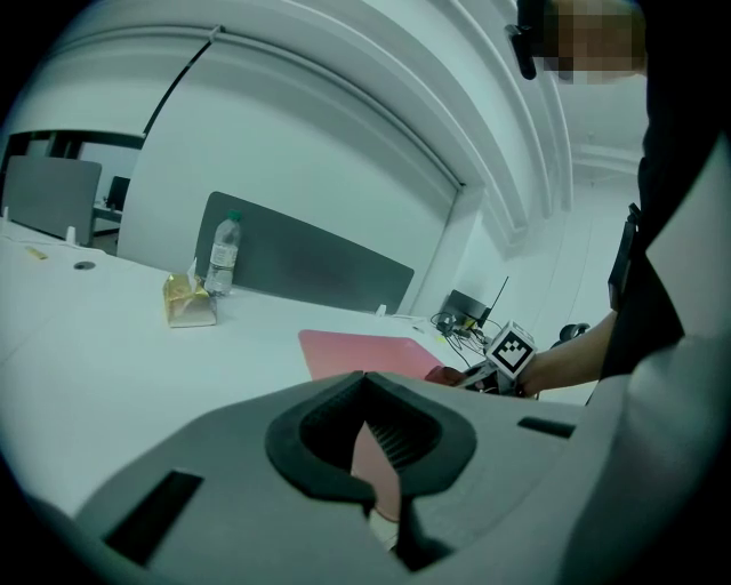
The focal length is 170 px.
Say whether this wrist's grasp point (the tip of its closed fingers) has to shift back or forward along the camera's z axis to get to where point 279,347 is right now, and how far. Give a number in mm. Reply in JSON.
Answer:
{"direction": "forward", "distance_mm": 198}

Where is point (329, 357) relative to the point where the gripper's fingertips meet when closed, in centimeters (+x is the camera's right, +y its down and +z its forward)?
(-8.5, 8.9, 24.0)

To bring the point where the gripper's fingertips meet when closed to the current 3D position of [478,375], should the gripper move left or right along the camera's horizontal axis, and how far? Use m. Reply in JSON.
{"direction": "right", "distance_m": 0.198}

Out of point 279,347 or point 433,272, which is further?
point 433,272

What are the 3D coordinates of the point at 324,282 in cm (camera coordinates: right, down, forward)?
(-14.0, -2.7, 58.2)

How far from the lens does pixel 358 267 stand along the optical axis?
62.4cm

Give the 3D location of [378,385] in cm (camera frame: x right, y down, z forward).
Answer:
(0.7, 5.3, 8.8)

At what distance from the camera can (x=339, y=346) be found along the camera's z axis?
0.404 m

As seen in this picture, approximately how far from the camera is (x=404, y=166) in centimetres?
86.6

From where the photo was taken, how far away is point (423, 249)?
1.146 metres

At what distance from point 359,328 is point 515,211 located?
1963 mm

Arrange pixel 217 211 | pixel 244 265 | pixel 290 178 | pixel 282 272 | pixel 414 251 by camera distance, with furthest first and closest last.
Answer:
pixel 414 251, pixel 290 178, pixel 282 272, pixel 244 265, pixel 217 211

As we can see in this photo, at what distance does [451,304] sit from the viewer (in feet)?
3.578

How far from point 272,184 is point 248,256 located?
383 mm

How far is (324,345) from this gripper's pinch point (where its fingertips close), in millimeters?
302

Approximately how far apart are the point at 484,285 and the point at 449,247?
710 mm

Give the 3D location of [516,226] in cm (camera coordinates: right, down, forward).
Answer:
(173.6, -73.4, 153.8)

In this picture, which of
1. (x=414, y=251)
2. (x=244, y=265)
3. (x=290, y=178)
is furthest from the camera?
(x=414, y=251)

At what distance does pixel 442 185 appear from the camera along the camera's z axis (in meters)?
1.059

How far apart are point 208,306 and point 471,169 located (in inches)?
58.71

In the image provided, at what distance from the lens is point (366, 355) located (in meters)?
0.411

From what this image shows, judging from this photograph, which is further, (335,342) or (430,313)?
(430,313)

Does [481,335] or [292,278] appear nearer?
[292,278]

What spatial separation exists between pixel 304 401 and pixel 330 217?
814 millimetres

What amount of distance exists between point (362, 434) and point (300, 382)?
0.413 feet

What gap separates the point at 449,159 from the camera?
36.57 inches

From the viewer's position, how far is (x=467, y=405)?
6.2 centimetres
